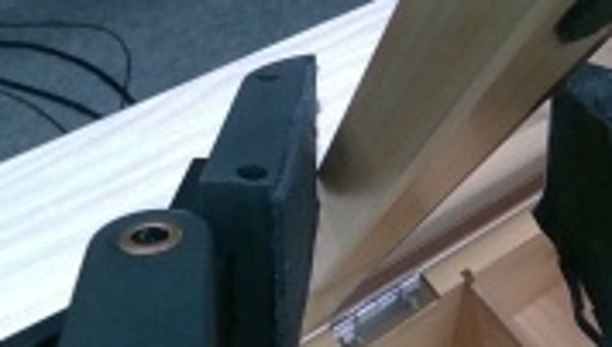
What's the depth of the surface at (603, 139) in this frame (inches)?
3.3 inches
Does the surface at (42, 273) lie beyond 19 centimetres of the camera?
yes
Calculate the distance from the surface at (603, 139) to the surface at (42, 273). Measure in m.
0.338 metres
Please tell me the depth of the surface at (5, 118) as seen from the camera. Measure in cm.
136.8 centimetres
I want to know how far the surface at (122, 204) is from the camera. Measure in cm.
40.2 centimetres
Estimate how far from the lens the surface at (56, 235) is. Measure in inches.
15.4 inches
